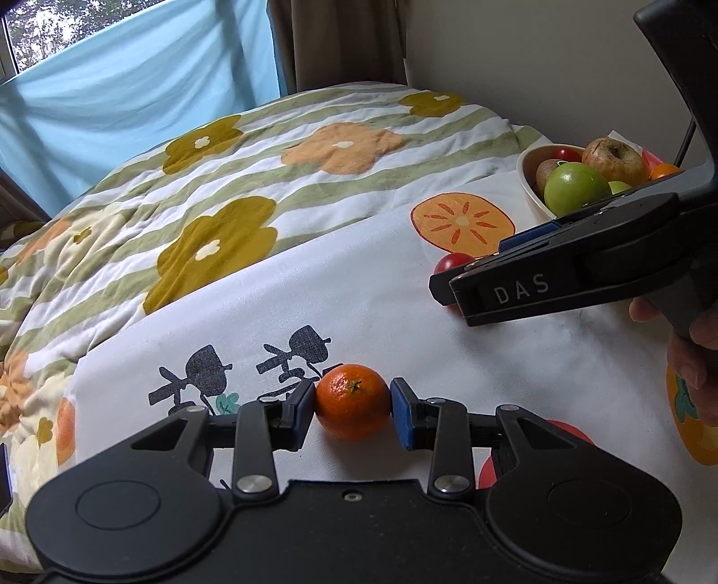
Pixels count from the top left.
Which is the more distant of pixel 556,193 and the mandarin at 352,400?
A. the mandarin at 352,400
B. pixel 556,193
B
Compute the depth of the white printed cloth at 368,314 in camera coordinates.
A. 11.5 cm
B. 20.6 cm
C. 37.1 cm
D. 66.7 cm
B
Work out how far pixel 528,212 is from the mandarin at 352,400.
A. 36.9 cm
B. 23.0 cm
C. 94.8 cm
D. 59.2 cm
B
